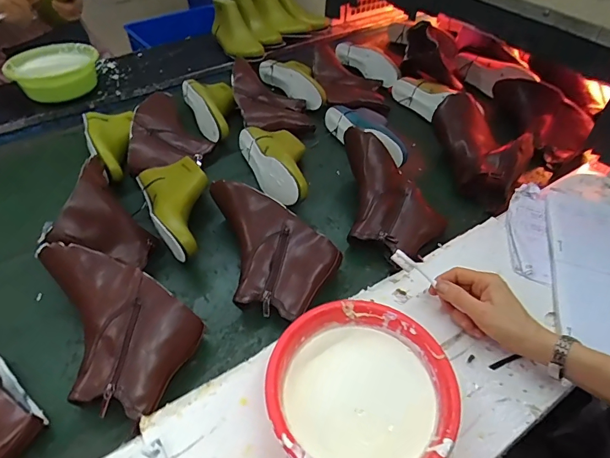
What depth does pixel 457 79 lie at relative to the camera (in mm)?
1005

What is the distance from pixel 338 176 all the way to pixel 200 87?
0.374m

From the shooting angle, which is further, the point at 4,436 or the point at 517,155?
the point at 517,155

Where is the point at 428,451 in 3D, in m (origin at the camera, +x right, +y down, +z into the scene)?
(0.117, 0.213, 0.395)

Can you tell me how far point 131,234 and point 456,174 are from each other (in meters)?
0.585

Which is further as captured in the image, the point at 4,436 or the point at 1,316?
the point at 1,316

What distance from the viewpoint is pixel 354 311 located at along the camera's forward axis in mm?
485

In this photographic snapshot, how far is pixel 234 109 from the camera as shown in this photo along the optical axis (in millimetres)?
897

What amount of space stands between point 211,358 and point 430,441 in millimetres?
290

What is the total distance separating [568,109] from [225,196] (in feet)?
2.383

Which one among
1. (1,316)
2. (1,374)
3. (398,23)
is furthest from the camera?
(398,23)

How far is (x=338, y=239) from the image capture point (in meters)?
0.692

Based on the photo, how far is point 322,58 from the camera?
3.481 ft

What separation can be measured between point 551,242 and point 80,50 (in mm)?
1066

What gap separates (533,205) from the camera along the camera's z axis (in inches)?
27.70

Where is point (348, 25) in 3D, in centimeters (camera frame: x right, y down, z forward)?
(13.5, -63.6, 128.9)

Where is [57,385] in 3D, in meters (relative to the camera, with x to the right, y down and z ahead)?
(-0.315, 0.199, 0.526)

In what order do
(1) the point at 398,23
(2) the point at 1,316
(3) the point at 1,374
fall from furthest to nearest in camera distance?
(1) the point at 398,23 → (2) the point at 1,316 → (3) the point at 1,374

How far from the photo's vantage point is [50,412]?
504 millimetres

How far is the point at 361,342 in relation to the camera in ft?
1.593

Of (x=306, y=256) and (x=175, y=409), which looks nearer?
(x=175, y=409)

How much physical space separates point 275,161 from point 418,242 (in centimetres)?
27.4

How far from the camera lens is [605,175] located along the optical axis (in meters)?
0.766
